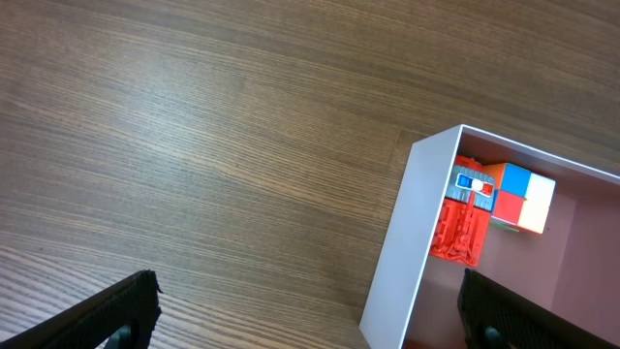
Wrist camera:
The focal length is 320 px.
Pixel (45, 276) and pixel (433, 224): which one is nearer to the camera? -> Pixel (433, 224).
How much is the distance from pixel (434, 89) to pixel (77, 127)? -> 35.5 centimeters.
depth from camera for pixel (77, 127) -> 29.8 centimeters.
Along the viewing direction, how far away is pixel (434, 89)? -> 32.6 centimeters.
